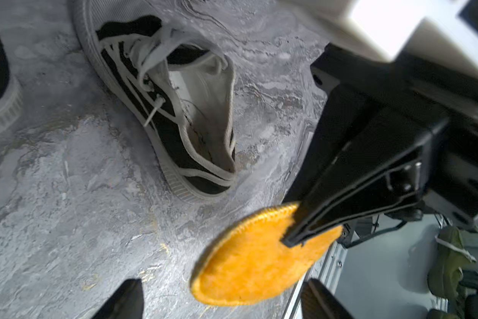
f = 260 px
The straight-line distance between the gripper tips and the black white-laced sneaker at <140, 42> is 20.8 centimetres.
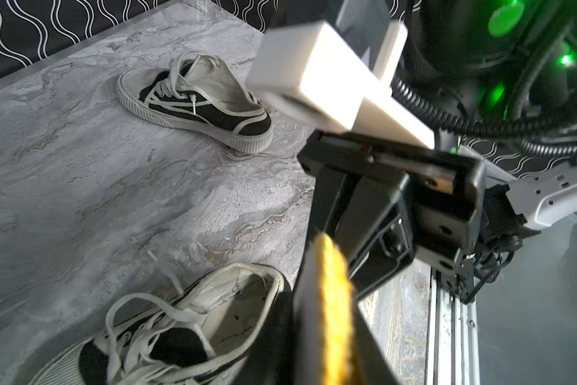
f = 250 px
The straight-line distance between the gripper tips and the shoe at <195, 96> is 32.7 centimetres.
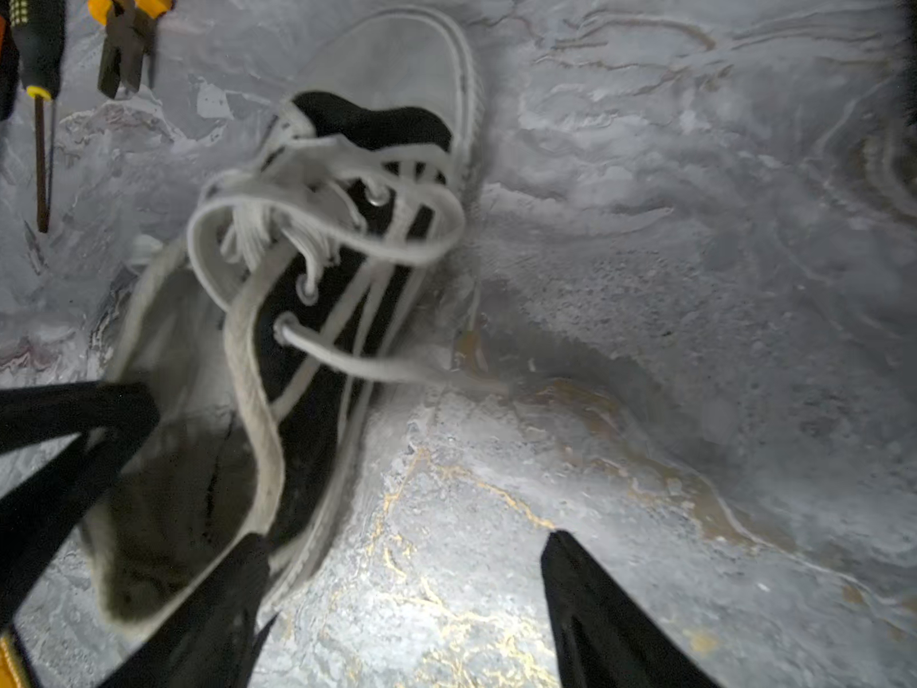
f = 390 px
The straight-line distance between the gripper tips and the shoe at <313, 278> is 8.8 centimetres.
